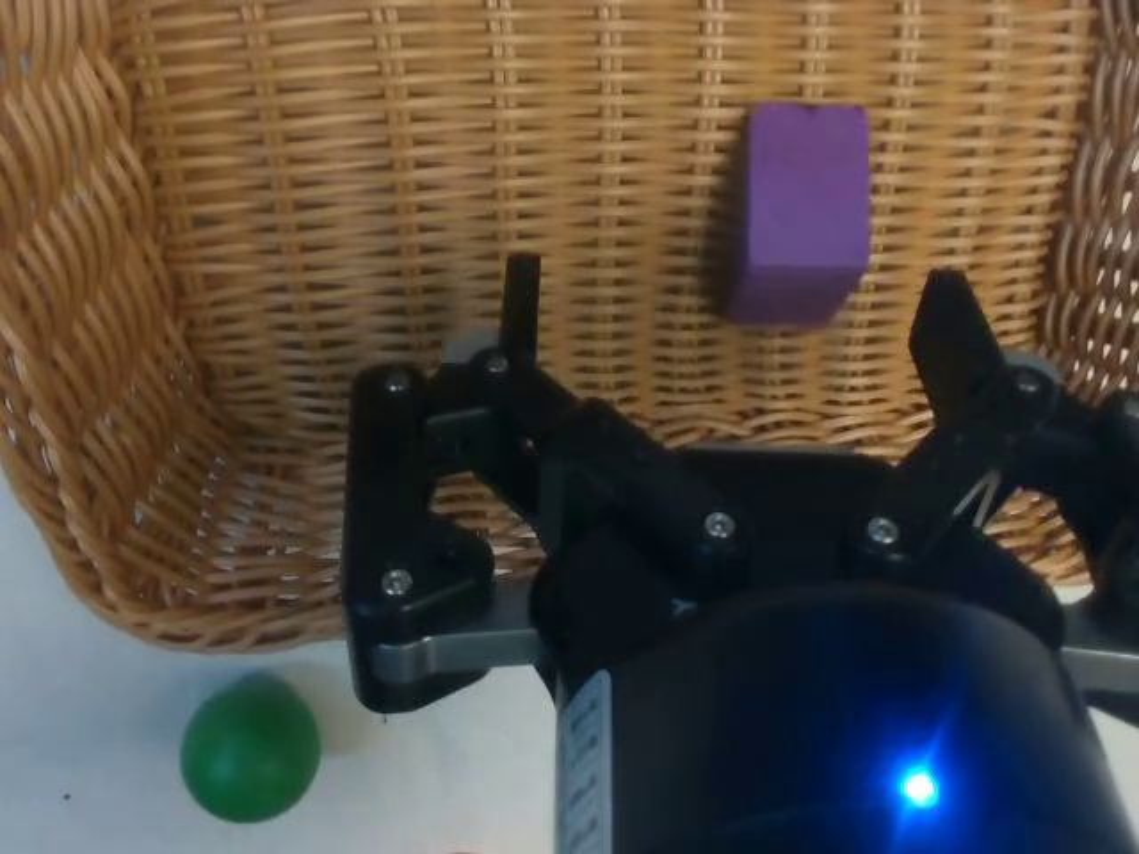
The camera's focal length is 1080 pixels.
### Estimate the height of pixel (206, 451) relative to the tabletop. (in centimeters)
Roughly 2.2 cm

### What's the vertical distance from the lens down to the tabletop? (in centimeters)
Roughly 29.1 cm

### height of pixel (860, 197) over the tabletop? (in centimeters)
Roughly 3.3 cm

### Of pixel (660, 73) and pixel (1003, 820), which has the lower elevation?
Pixel (660, 73)

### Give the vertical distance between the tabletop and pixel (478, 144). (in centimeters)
Roughly 1.6 cm

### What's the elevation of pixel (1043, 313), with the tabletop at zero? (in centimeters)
Roughly 1.7 cm

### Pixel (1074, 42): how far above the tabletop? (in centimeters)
Roughly 1.5 cm

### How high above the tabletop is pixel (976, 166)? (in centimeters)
Roughly 1.6 cm

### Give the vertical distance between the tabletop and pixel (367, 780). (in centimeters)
Roughly 0.0 cm

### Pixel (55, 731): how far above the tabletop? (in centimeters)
Roughly 0.0 cm

